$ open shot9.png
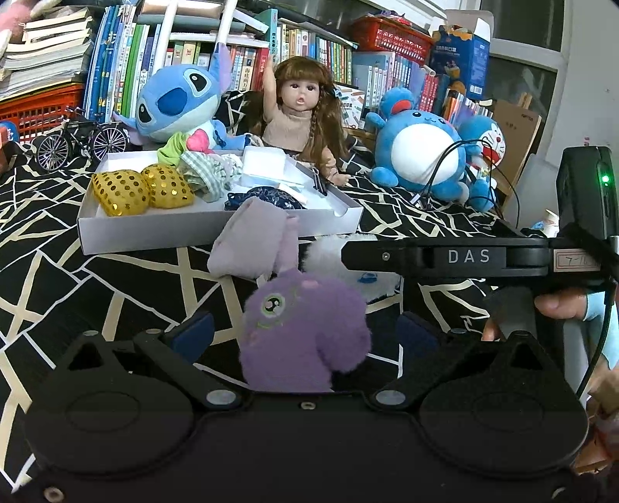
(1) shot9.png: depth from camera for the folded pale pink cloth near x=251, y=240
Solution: 208 mm.
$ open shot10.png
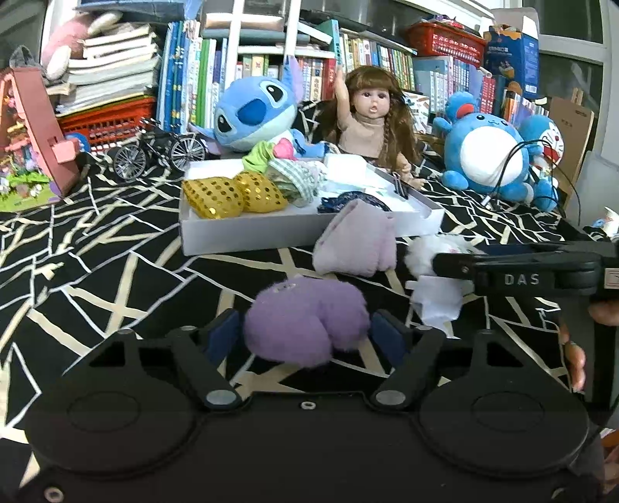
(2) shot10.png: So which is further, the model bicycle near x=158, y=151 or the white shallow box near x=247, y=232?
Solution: The model bicycle.
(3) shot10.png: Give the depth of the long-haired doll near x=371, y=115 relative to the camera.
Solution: 483 mm.
